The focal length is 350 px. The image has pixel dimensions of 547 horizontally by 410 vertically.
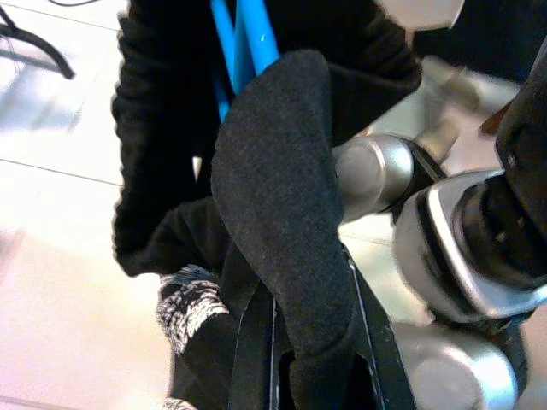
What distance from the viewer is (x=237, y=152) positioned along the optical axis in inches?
2.66

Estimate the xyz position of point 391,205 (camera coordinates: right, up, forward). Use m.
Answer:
(0.121, -0.003, 0.368)

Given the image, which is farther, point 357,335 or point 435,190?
point 435,190

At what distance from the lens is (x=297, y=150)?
62 millimetres

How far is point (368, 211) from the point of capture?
368 mm

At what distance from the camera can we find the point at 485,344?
289mm

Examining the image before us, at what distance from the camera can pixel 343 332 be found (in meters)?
0.061

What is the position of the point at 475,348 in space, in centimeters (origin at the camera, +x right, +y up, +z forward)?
(16.5, -12.2, 28.5)

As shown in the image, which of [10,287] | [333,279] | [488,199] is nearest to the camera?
[333,279]

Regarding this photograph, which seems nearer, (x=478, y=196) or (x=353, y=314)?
(x=353, y=314)

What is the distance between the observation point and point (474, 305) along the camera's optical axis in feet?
0.844

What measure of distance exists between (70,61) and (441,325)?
118.7 centimetres

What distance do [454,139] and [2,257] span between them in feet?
4.134

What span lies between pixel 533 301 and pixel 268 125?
0.940 feet

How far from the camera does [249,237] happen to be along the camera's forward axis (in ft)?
0.217

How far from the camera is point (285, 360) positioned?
6.6 cm

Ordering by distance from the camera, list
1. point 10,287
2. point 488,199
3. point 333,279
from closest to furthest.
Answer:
point 333,279 → point 488,199 → point 10,287

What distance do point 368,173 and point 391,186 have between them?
0.026 m

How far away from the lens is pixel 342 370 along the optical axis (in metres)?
0.062

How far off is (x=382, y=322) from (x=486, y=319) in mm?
248

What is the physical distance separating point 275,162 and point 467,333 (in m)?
0.308

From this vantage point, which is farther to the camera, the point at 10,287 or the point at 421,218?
the point at 10,287

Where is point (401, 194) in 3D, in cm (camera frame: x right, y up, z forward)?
(12.9, 0.9, 36.0)
